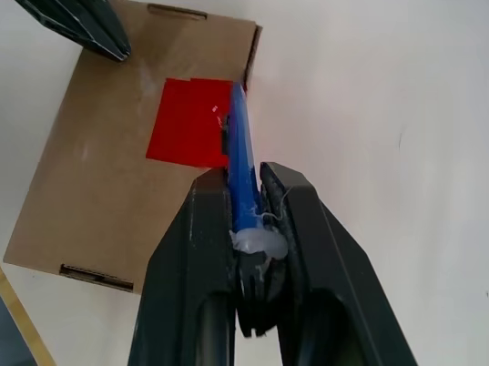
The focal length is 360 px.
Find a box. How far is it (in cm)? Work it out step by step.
Pixel: (100, 206)
Edges: (82, 279), (186, 9)
Apparent size = sqrt((186 - 82)**2 + (279 - 9)**2) = 289 px
Physical size ~ 14.2 cm
Depth = focal length * physical size / apparent size = 360 * 14.2 / 289 = 17.7 cm
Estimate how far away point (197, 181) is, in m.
0.080
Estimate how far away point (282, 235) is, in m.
0.067
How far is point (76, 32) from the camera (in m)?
0.165
